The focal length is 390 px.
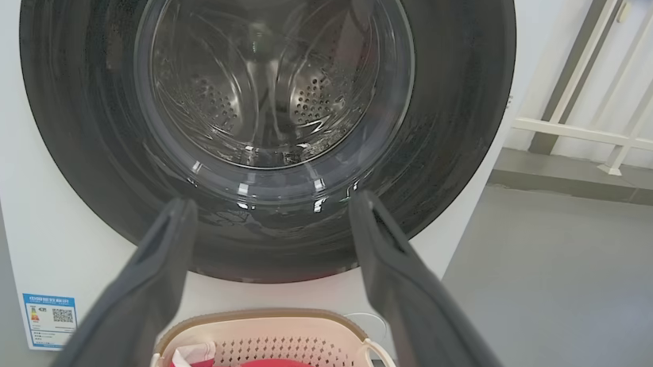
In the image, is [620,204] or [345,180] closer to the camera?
[345,180]

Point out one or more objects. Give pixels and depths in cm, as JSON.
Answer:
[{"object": "white washing machine", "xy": [6, 96], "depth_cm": 32.8}, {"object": "white railing", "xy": [650, 136], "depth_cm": 139.4}, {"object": "cream basket", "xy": [261, 326], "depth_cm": 52.8}]

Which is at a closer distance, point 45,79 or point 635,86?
point 45,79

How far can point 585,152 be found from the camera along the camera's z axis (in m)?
1.434

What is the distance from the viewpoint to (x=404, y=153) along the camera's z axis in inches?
16.62

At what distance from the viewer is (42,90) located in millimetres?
307

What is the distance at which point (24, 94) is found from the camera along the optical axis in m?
0.329

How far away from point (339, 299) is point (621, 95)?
1274mm

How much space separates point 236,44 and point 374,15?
14.1cm

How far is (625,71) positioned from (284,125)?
1.268m

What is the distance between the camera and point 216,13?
352 millimetres

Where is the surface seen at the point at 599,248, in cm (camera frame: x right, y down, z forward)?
(74.6, 17.4, 115.3)

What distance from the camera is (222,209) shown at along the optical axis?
418 mm

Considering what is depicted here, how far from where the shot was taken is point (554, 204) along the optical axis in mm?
1332

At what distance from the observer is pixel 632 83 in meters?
1.278

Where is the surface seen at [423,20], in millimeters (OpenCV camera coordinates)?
(91, -152, 356)

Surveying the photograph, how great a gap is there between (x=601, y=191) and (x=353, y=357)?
1.211 m

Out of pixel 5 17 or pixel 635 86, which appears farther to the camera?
pixel 635 86
